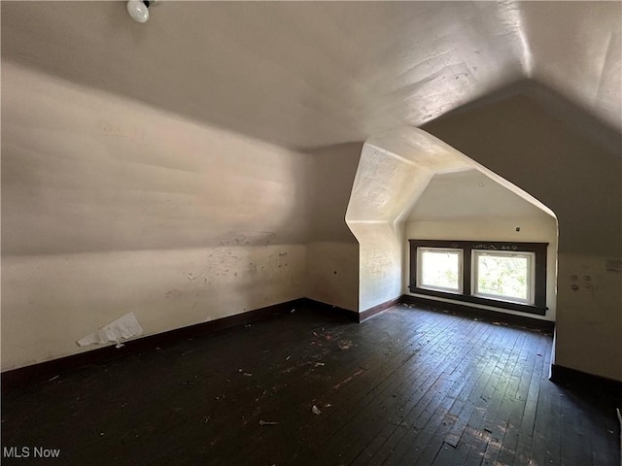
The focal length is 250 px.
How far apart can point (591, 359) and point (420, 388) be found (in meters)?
1.42

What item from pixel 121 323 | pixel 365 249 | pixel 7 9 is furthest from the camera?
pixel 365 249

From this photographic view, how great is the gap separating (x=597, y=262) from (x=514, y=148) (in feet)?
3.85

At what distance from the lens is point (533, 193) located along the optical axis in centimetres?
219

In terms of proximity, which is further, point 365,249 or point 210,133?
point 365,249

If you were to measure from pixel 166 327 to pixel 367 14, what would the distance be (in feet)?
11.2

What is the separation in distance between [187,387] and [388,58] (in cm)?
280

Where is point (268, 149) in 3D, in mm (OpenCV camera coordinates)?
(-453, -901, 2723)

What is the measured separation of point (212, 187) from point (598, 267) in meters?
3.53

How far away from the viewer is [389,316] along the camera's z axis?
3.89m

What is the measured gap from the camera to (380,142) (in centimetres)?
276

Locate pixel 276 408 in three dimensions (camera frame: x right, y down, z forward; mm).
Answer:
(-254, 1291, 1870)

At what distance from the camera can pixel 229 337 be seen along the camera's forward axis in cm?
318

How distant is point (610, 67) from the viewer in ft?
3.98

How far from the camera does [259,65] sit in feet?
4.87

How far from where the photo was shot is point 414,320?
365 centimetres

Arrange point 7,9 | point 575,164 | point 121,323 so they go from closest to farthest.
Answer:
point 7,9, point 575,164, point 121,323

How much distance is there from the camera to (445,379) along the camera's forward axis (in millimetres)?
2236

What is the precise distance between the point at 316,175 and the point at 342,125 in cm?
105

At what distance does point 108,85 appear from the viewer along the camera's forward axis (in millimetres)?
1633

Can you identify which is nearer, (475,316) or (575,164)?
(575,164)

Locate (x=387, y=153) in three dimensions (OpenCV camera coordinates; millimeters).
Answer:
(930, -966, 3098)

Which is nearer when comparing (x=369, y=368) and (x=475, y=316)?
(x=369, y=368)
